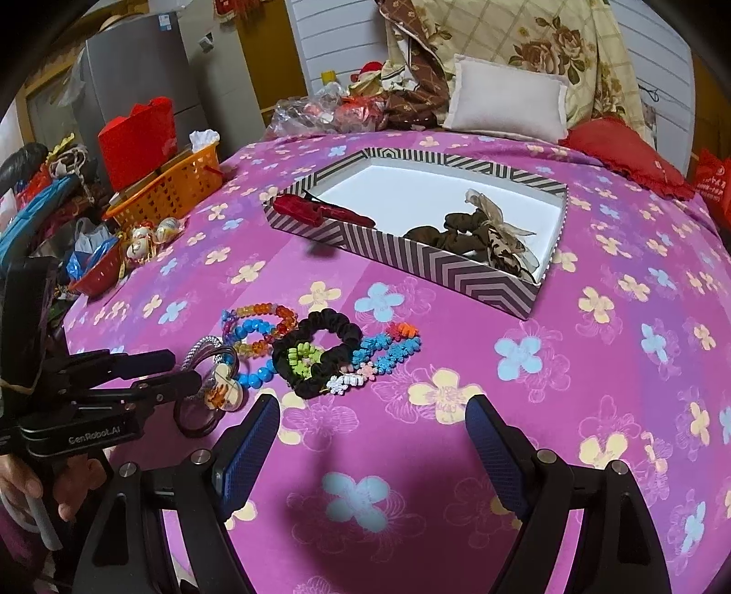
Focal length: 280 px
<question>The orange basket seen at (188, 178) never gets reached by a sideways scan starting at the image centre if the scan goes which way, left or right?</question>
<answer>right</answer>
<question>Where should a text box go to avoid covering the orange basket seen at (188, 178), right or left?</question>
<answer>right</answer>
